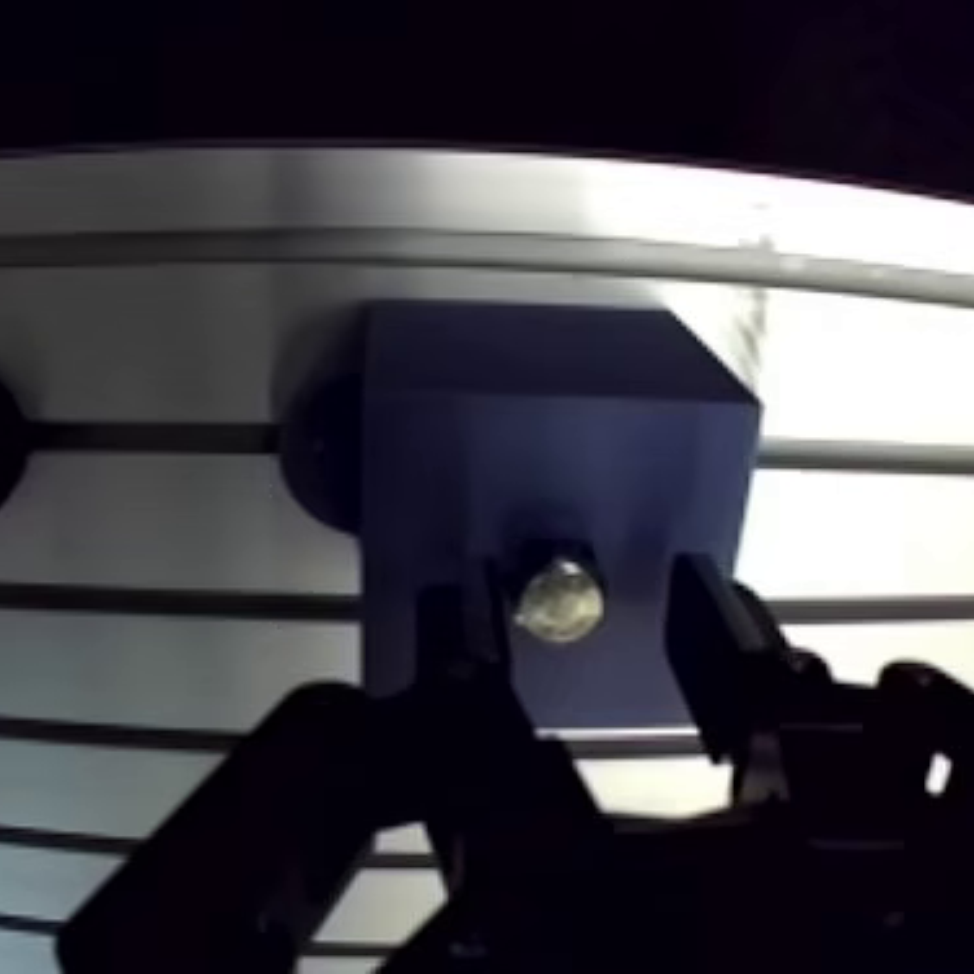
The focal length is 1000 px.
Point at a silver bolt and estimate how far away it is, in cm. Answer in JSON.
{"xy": [560, 610], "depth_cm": 18.0}
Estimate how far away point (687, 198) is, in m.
0.227
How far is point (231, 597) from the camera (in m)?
0.278
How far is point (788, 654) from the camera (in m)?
0.138
